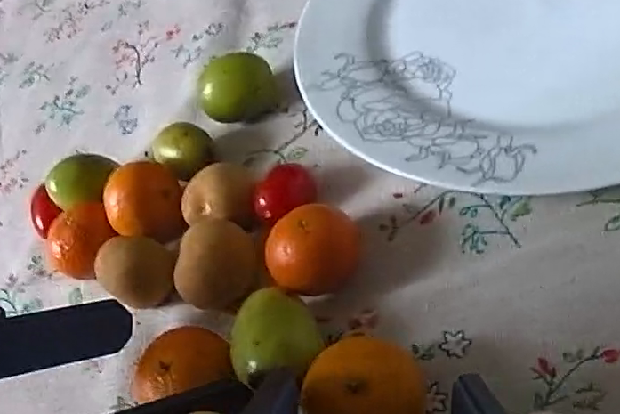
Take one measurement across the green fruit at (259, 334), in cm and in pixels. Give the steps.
True size ≈ 2.8 cm
Edge pixels: (227, 337), (320, 331)
Size in the image = √((320 - 227)² + (337 - 331)²) = 93 px
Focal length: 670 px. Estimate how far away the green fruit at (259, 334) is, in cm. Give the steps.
Depth = focal length × true size / size in the image = 670 × 2.8 / 93 = 20.2 cm
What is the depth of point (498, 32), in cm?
25.5
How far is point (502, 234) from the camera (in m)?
0.208
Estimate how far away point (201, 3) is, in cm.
34.4
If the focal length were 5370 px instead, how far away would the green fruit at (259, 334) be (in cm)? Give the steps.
Depth = focal length × true size / size in the image = 5370 × 2.8 / 93 = 161.7 cm
